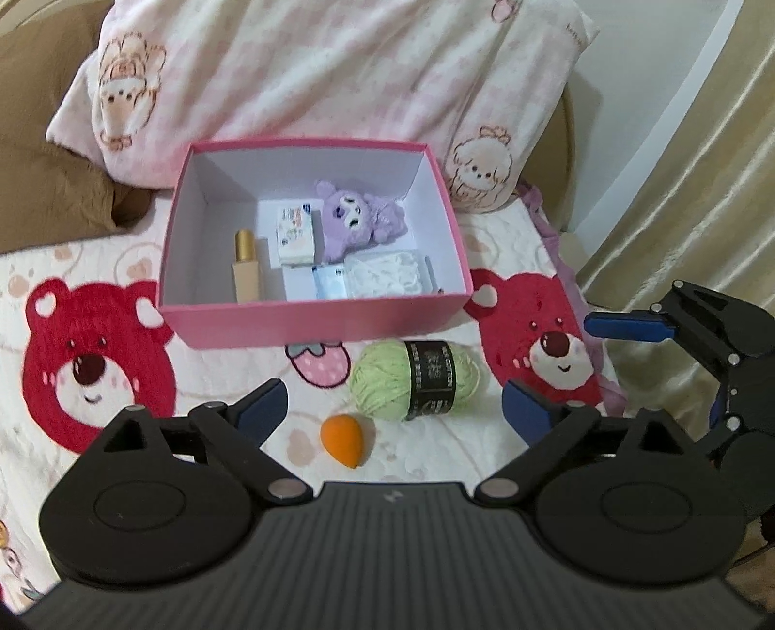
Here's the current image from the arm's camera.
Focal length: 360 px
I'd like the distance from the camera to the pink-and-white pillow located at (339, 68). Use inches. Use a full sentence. The distance between the lens and the pink-and-white pillow located at (339, 68) is 13.5 inches.
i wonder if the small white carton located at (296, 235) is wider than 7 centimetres no
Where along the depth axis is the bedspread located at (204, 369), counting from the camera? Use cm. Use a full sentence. Seen from the camera, the bedspread located at (204, 369) lies at a depth of 33.5 centimetres.
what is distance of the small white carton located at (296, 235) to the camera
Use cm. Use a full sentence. The camera sees the small white carton located at (296, 235) at a depth of 40.7 centimetres.
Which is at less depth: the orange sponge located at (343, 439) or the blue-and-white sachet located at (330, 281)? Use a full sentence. Out of the orange sponge located at (343, 439) and the blue-and-white sachet located at (330, 281), closest to the camera is the orange sponge.
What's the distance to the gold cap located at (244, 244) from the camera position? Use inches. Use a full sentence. Seen from the camera, the gold cap located at (244, 244) lies at a depth of 15.0 inches.
